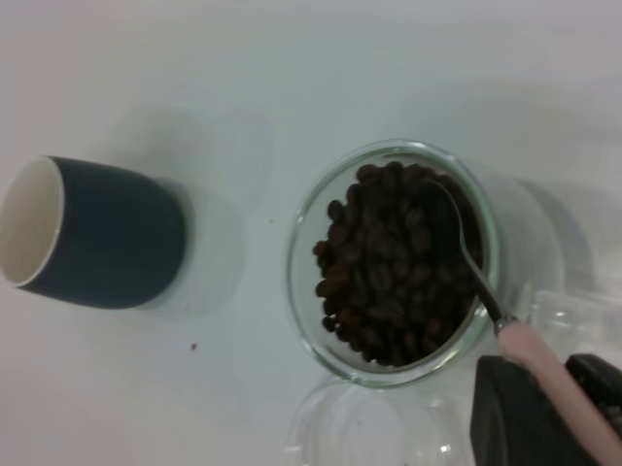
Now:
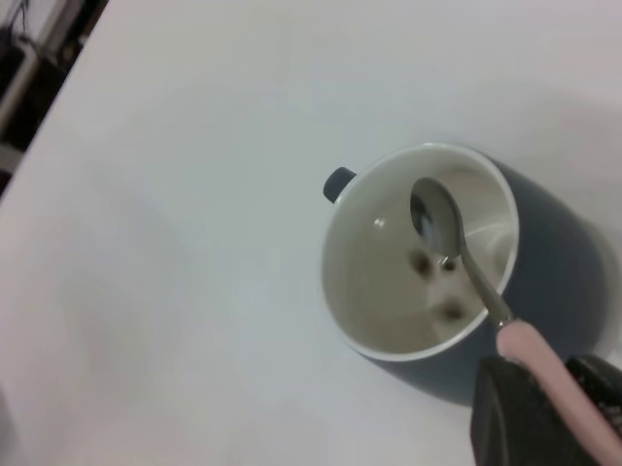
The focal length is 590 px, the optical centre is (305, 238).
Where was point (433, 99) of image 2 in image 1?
[108, 126]
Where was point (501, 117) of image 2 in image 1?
[140, 130]
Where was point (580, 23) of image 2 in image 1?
[167, 61]
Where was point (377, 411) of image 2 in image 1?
[103, 337]
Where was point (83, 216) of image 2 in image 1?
out of view
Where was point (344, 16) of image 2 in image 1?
[56, 81]
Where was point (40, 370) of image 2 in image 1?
out of view
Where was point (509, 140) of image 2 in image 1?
[145, 143]
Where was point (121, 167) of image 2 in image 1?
out of view
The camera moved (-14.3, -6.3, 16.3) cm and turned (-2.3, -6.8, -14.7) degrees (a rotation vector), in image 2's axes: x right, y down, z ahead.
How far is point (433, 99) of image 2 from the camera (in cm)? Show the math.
Match in image 1: (108, 126)
Lens distortion: small
Corrected for the turn = (108, 126) rotated by (2.3, 6.8, 14.7) degrees = (218, 68)
Disparity in x = 218 - 433 = -215 px
Pixels from centre = 218 - 305 = -87 px
Depth = (focal length · move right - pixels from centre · move ahead) / disparity = (590 · (-14.3) - (-87) · 16.3) / (-215) = (-8437 - (-1418.1)) / (-215) = -7018.9 / (-215) = 32.6 cm
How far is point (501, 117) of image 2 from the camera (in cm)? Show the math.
Match in image 1: (140, 130)
Lens distortion: small
Corrected for the turn = (140, 130) rotated by (2.3, 6.8, 14.7) degrees = (247, 79)
Disparity in x = 247 - 501 = -254 px
Pixels from centre = 247 - 305 = -58 px
Depth = (focal length · move right - pixels from centre · move ahead) / disparity = (590 · (-14.3) - (-58) · 16.3) / (-254) = (-8437 - (-945.4)) / (-254) = -7491.6 / (-254) = 29.5 cm
